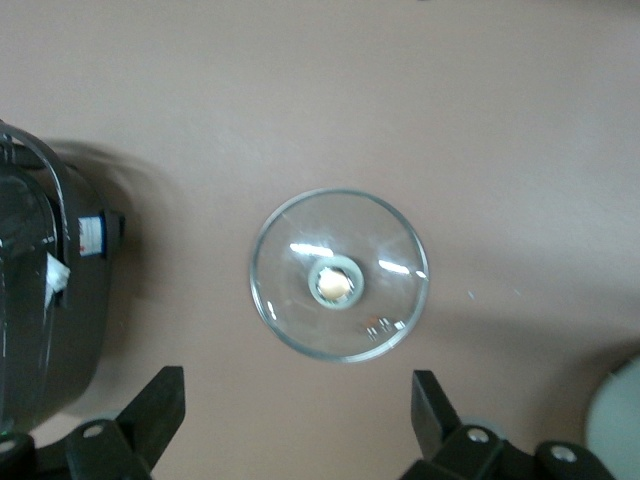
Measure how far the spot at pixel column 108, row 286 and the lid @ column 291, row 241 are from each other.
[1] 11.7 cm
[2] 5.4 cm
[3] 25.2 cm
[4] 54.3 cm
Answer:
3
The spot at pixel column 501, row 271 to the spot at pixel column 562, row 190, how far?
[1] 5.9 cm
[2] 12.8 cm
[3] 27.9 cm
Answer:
2
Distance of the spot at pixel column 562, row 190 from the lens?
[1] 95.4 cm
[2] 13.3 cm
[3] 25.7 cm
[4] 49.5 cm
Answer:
4
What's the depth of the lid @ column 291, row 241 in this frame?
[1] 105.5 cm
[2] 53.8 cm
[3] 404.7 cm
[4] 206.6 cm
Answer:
2
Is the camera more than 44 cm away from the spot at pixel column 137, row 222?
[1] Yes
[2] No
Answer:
1
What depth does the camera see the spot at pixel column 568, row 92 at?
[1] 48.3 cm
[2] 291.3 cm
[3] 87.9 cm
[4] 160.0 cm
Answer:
1
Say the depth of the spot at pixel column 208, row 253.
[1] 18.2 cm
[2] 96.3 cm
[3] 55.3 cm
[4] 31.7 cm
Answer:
3
